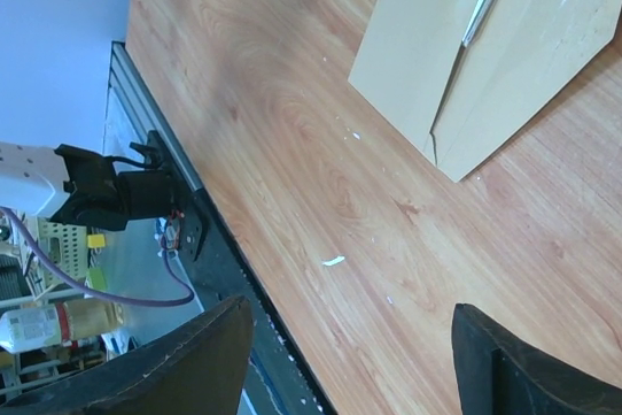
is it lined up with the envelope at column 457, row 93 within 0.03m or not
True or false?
False.
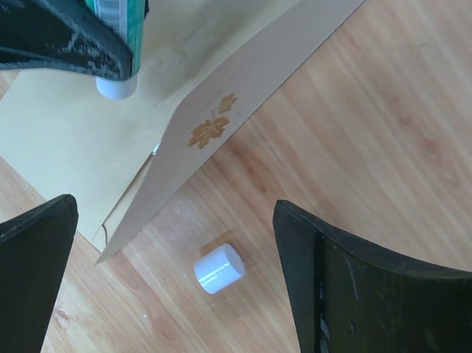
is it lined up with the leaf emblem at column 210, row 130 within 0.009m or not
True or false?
False.
